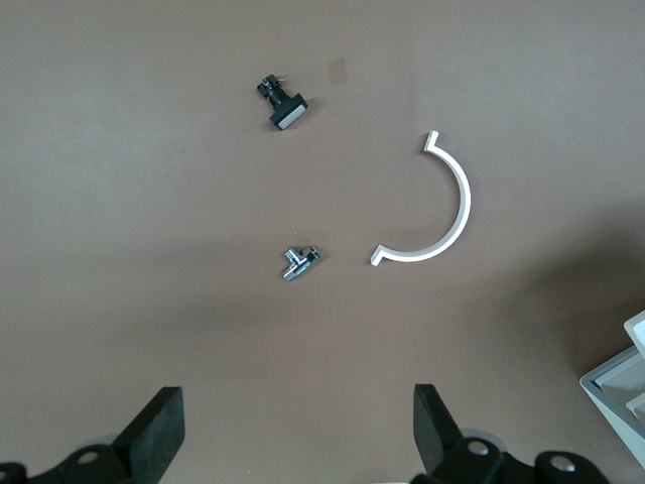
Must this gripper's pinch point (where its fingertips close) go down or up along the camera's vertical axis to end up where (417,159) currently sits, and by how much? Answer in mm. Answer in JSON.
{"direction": "up", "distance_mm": 179}

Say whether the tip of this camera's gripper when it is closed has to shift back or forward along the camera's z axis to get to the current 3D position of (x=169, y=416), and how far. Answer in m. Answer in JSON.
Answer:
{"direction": "back", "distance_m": 0.026}

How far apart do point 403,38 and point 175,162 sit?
344 millimetres

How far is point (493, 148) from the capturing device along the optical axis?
1.703 feet

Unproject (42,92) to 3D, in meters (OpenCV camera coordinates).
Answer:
(-0.385, -0.210, 0.527)

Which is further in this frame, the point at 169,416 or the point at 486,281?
the point at 486,281

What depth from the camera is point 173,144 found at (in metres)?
0.54

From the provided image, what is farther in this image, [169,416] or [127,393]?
[127,393]

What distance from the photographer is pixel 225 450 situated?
63.4 cm

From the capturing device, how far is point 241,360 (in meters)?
0.60

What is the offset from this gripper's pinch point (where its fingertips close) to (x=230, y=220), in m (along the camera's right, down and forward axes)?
(-0.125, -0.099, 0.389)

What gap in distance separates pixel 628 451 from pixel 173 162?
0.81m

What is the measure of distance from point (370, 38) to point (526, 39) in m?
0.20

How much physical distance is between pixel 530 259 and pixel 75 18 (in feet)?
2.28

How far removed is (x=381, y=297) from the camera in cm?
56.9

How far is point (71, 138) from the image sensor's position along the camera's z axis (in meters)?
0.54

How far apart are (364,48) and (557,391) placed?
1.874ft

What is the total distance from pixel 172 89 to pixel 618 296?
2.251 feet

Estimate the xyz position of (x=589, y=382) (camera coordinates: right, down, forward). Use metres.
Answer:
(0.384, 0.199, 0.564)

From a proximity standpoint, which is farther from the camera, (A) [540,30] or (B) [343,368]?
(B) [343,368]

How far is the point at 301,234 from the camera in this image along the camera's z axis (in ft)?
1.82

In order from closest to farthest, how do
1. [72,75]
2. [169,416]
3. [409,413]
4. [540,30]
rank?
[169,416]
[540,30]
[72,75]
[409,413]

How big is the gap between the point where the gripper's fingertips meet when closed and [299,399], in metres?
0.48

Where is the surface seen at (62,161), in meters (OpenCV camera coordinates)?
(-0.370, -0.119, 0.546)

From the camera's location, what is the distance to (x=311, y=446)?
0.63 metres

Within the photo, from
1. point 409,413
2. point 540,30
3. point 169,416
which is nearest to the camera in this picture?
point 169,416

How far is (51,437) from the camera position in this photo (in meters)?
0.64
